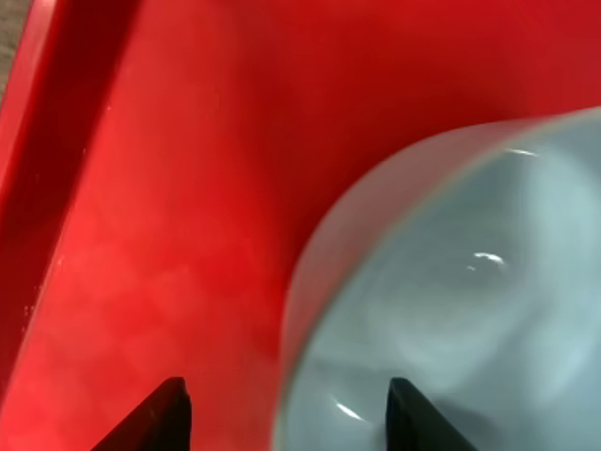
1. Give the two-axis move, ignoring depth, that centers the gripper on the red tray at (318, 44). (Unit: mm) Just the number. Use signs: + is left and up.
(-6, +57)
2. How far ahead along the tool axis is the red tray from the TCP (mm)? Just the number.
48
